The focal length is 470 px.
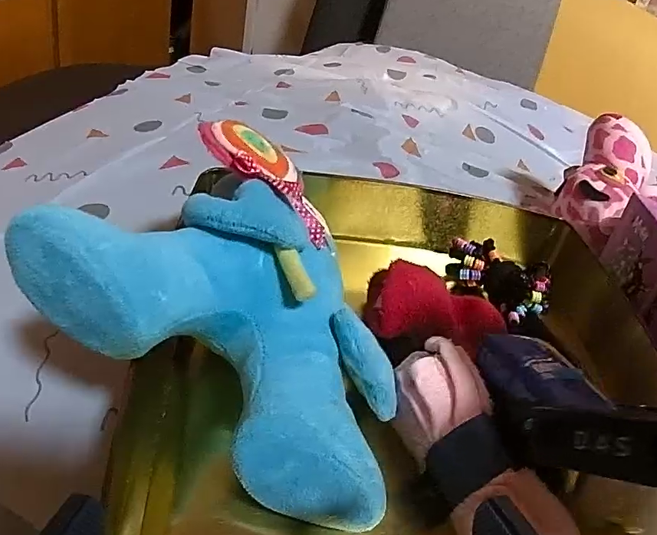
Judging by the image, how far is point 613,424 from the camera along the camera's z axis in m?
0.123

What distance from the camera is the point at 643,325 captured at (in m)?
0.248

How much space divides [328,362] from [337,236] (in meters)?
0.167

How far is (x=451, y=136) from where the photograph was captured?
56.8 cm

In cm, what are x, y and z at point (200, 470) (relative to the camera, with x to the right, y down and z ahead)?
(-5.6, 8.7, 18.7)

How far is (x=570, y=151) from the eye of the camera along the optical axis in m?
0.645

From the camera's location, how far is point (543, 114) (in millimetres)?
731

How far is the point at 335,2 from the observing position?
1087mm

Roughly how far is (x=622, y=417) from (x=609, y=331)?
0.615 feet

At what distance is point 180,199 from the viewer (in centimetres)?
36.4

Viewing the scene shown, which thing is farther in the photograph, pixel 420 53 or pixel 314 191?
pixel 420 53

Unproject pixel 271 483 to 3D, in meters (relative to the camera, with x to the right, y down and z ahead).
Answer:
(-0.020, 0.076, 0.153)

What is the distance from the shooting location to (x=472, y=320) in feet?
0.847

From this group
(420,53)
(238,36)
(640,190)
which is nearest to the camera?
(640,190)

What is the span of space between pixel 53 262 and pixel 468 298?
0.727 ft

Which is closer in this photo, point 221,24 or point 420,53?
point 420,53

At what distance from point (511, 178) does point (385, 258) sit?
25.9 centimetres

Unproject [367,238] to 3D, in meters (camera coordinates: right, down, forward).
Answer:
(0.028, -0.022, 0.344)

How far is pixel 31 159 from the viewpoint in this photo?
1.315 ft

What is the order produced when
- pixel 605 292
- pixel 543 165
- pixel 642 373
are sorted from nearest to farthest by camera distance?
pixel 642 373
pixel 605 292
pixel 543 165

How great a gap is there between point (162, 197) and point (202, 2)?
103.6 centimetres

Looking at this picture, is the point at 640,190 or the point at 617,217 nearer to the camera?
the point at 617,217

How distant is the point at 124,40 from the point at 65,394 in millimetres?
1000
